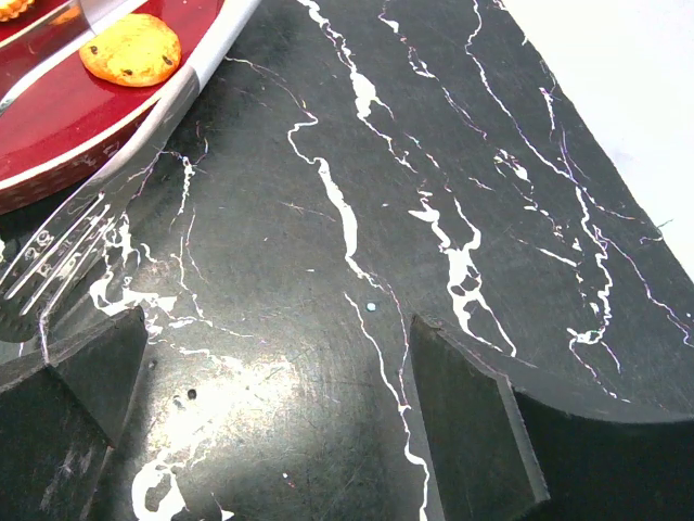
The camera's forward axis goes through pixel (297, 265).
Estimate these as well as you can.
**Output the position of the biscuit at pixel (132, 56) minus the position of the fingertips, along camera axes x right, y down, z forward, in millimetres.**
(-64, -108, 54)

